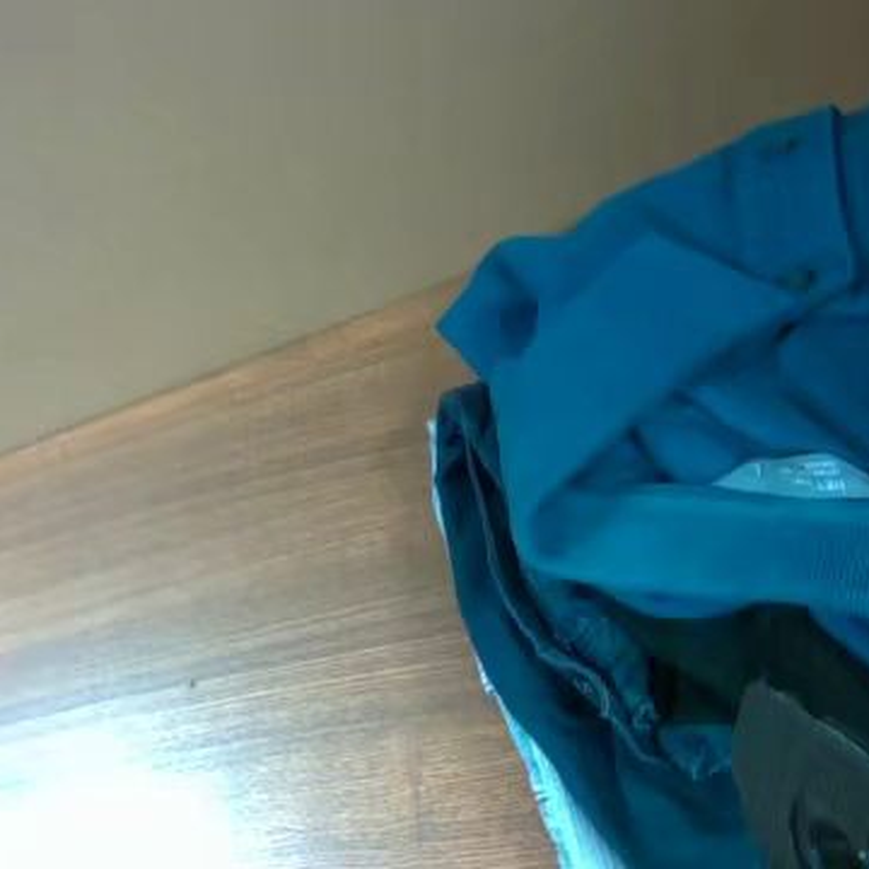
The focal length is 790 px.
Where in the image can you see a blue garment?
(867, 411)

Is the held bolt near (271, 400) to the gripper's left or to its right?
I'd need a view that shows the held bolt, and this one doesn't.

